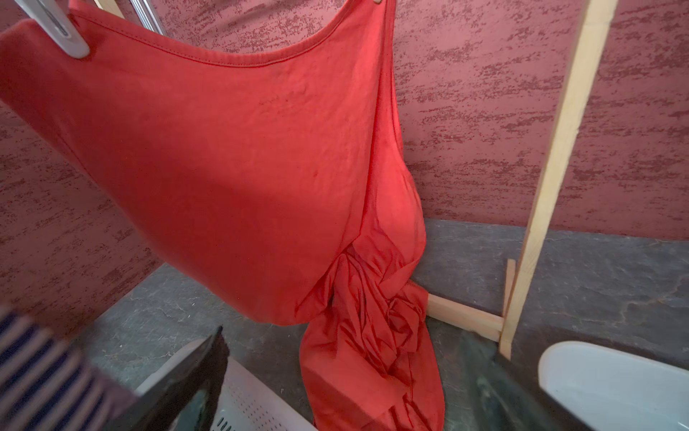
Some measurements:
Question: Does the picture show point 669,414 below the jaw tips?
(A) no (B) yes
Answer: B

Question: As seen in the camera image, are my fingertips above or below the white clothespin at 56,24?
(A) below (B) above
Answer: A

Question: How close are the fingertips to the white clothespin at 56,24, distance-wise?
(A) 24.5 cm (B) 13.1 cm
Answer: A

